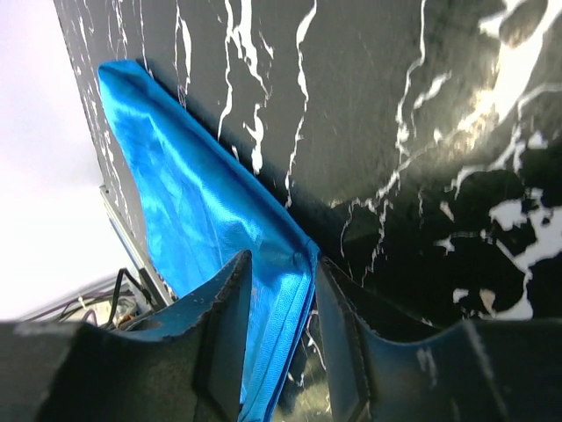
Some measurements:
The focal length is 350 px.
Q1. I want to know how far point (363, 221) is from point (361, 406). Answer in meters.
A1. 0.068m

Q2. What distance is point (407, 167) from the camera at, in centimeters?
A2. 10.0cm

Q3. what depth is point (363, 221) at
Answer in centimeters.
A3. 12.3cm

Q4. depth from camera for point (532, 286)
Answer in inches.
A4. 3.3in

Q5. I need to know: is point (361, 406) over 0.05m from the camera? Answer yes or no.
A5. yes

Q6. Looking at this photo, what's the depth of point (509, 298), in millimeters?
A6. 89mm

